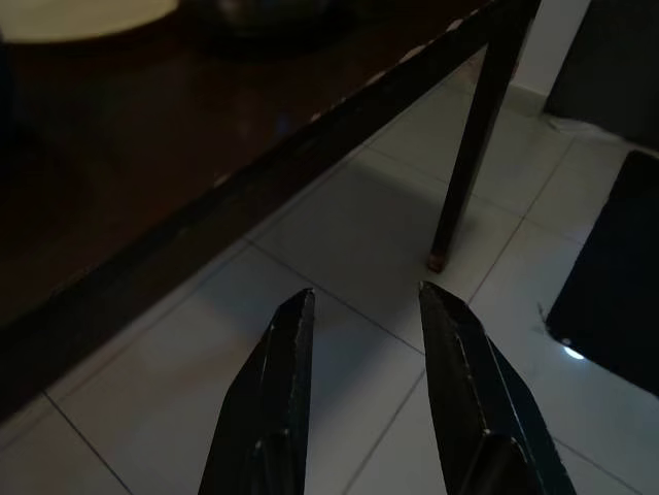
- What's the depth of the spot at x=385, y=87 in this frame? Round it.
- 32 cm
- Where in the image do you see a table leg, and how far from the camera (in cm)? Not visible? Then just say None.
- x=470, y=156, 74 cm
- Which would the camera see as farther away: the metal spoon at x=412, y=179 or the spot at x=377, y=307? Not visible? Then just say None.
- None
